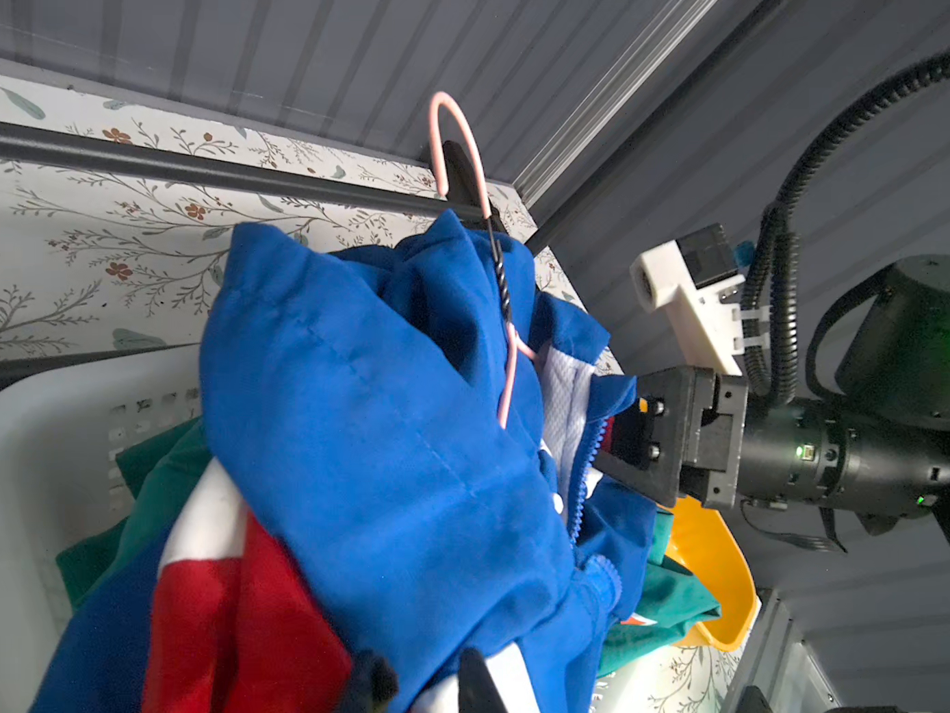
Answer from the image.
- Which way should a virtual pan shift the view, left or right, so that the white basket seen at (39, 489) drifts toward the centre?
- Left.
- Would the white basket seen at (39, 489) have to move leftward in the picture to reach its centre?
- No.
